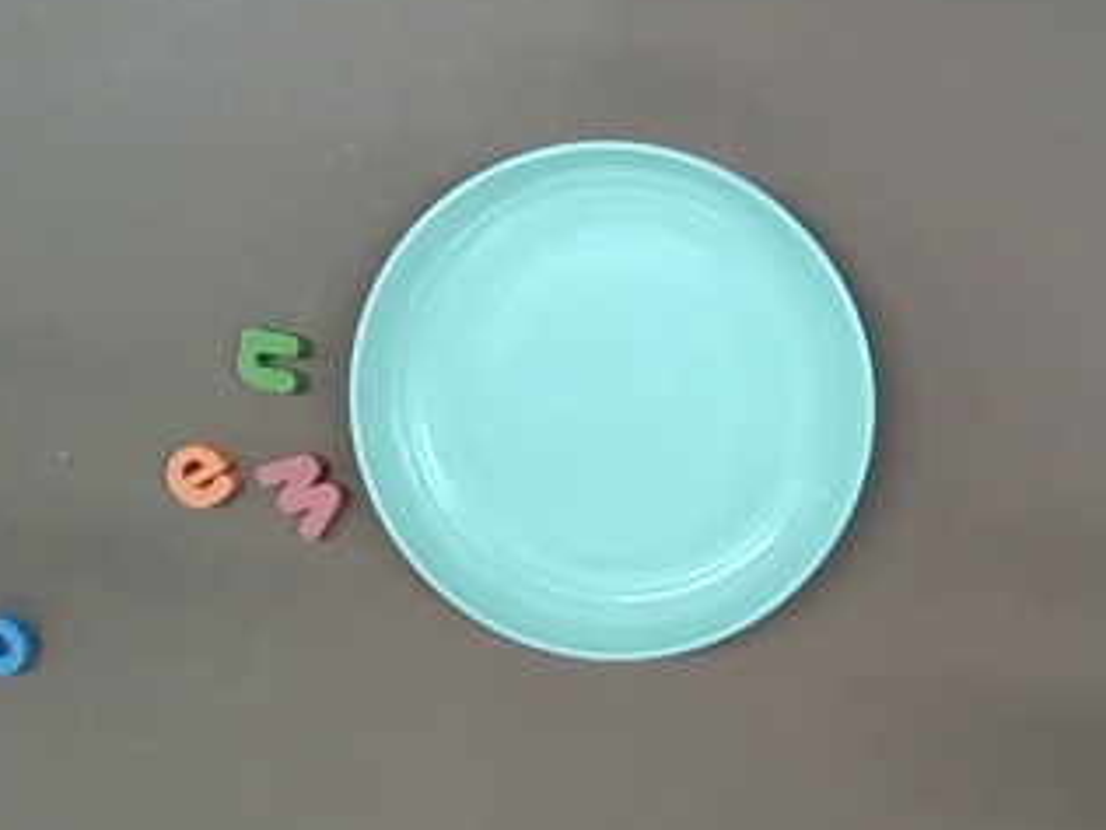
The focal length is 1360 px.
Prompt: Hey, how wide's the green plate? (Unit: cm)
Response: 19.8 centimetres, roughly.

